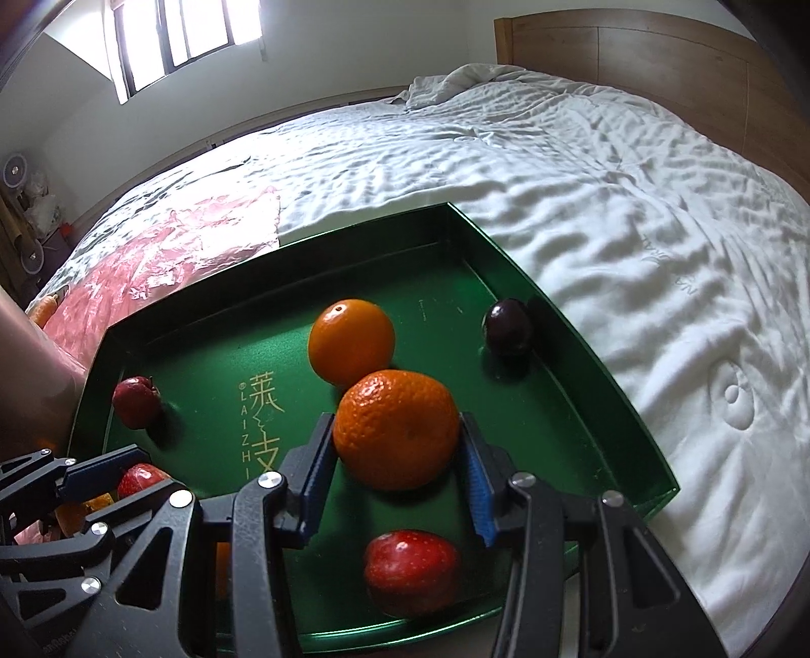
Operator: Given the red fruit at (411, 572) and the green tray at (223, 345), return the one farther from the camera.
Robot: green tray
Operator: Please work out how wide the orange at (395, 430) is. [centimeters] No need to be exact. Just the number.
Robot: 4
